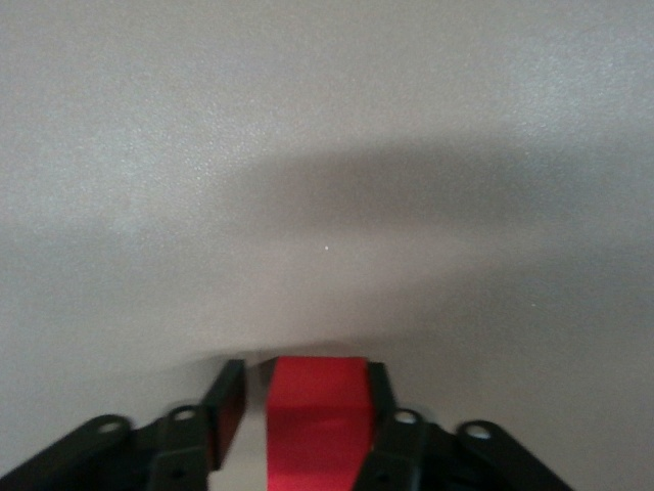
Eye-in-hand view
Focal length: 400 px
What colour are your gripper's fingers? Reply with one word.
Black
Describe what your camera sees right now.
A red block sits at the bottom of the view, between two black gripper fingers. Behind it is a plain, smooth grey surface with soft shadows and a few faint shiny patches.
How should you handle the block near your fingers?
Grip its opposite sides gently and evenly.
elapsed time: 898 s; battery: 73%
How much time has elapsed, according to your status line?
The elapsed time is 898 s.
From this vantage point, how far off is the surface at column 613, row 253? Tell me briefly.
Roughly 14.9 centimeters from the viewpoint.
